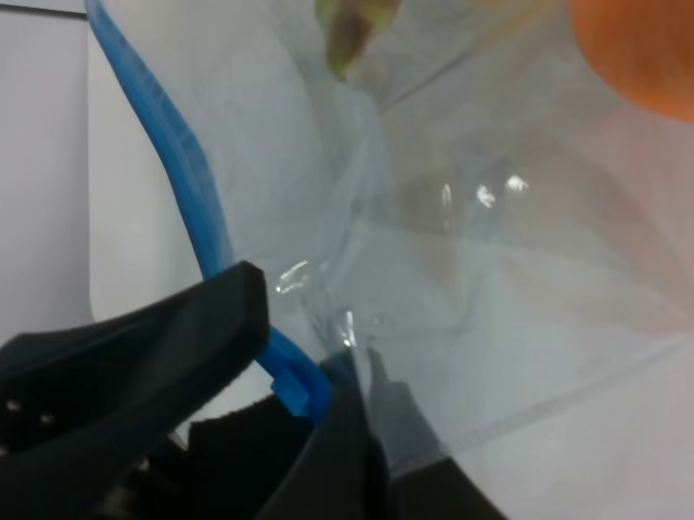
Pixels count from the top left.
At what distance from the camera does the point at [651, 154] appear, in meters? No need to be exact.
Roughly 0.21 meters.
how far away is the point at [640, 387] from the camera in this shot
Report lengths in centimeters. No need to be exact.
Roughly 23 centimeters.
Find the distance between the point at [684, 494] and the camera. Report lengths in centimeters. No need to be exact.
Roughly 22 centimeters.
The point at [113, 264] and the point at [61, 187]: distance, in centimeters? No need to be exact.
Roughly 8 centimeters.
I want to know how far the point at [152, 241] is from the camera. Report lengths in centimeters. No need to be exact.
Roughly 53 centimeters.
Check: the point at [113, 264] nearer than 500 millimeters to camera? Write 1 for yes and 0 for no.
0
